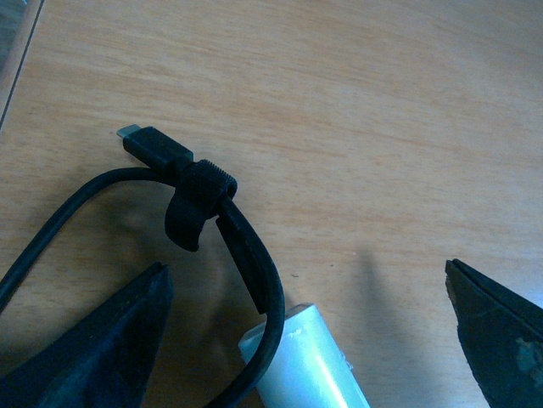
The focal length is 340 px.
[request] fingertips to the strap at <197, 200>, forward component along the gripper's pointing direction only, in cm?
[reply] 0.9 cm
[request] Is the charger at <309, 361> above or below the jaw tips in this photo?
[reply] Below
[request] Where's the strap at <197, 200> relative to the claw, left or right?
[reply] Left
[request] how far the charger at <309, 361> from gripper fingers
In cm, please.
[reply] 2.5 cm
